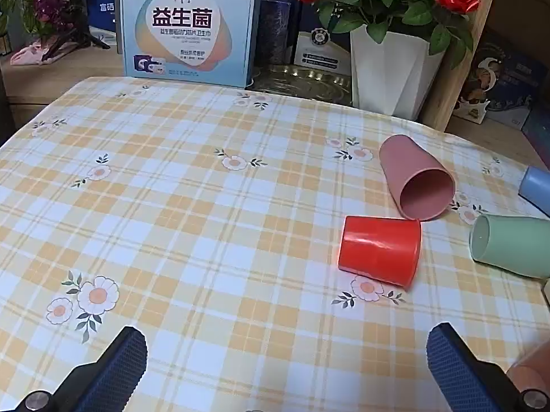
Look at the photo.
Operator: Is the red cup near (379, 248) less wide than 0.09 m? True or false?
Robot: True.
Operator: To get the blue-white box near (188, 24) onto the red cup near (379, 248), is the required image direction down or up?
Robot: Down.
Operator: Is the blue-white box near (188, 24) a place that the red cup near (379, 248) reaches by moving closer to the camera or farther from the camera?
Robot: Farther.
